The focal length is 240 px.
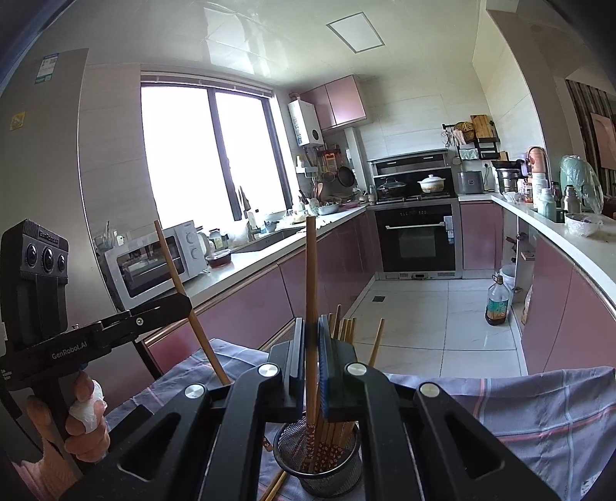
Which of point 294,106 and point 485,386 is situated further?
point 294,106

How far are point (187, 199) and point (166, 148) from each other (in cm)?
39.8

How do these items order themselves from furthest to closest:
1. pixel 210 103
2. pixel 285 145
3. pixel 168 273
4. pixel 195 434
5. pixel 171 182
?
pixel 285 145
pixel 210 103
pixel 171 182
pixel 168 273
pixel 195 434

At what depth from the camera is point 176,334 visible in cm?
68.1

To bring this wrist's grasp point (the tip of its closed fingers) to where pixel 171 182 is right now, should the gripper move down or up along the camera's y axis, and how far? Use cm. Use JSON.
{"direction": "up", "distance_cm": 58.5}

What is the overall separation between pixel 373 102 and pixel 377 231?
155.4 centimetres

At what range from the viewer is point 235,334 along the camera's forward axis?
0.901 m

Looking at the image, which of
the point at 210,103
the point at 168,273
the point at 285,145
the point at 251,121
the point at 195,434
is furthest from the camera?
the point at 285,145

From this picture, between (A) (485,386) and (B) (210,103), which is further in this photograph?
(B) (210,103)

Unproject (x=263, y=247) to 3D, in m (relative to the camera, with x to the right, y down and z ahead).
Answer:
(-0.302, -0.126, 1.542)

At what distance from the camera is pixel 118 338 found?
9.8 centimetres

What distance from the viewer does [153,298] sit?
2.656ft

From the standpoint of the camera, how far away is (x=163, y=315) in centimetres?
13.4

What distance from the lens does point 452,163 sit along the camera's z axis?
78.32 inches

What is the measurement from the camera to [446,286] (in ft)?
6.321

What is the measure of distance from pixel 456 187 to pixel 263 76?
7.301ft

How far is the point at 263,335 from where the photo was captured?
3.398ft

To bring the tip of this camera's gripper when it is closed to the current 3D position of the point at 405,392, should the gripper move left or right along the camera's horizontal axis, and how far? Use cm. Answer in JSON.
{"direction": "right", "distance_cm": 3.3}

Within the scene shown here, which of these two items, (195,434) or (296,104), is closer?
(195,434)

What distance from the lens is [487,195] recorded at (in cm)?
156.3

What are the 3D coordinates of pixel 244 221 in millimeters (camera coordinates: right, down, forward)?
(-451, -314, 1580)

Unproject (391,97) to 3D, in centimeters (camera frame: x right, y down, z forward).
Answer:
(93.0, -191.4, 204.5)

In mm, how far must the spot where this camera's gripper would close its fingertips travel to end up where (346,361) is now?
46

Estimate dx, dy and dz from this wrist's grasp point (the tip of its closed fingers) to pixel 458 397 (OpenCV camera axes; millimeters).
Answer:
(210, 148, 118)

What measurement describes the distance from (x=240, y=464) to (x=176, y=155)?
1734 mm

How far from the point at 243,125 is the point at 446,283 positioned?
2.393 m

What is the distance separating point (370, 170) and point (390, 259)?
1061mm
